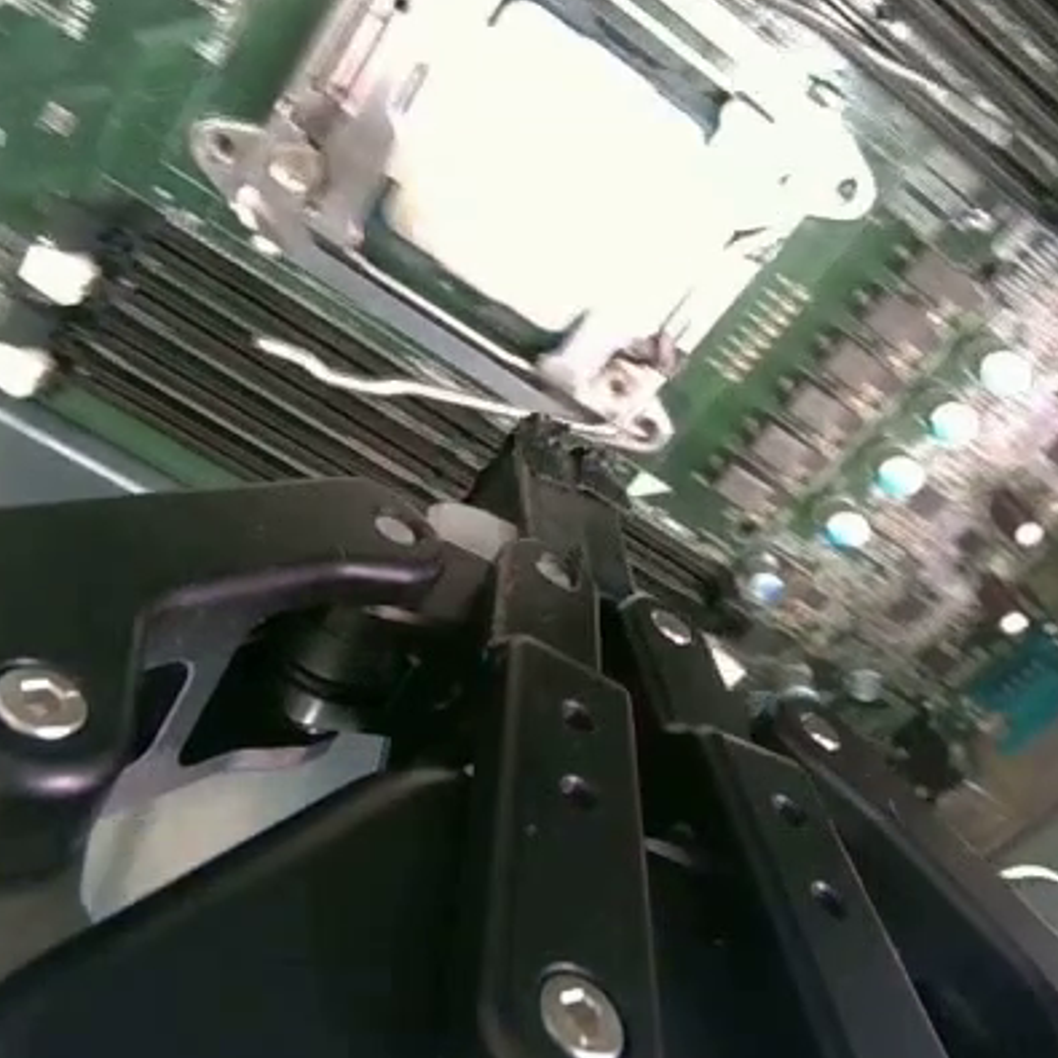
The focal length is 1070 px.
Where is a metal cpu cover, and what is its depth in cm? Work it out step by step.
Pixel: (462, 127)
Opposite edges: (338, 2), (726, 305)
Size in the image = √((726 - 338)² + (305 - 2)²) = 492 px
Physical size ≈ 8.3 cm
Distance from the camera = focal length × physical size / size in the image = 1070 × 8.3 / 492 = 18.1 cm
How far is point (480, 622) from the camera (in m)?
0.11
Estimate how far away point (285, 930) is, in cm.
6.7
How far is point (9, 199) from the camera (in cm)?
18.7
